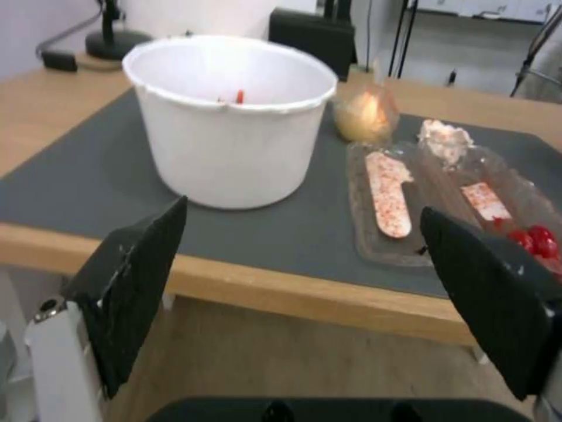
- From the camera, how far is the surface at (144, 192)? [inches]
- approx. 11.7 in
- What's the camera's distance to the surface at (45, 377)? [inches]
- approx. 2.3 in
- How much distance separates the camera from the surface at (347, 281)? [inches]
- approx. 9.8 in
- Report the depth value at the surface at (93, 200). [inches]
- approx. 10.9 in
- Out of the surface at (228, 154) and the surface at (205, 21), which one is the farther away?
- the surface at (205, 21)
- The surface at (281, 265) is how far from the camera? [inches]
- approx. 9.9 in
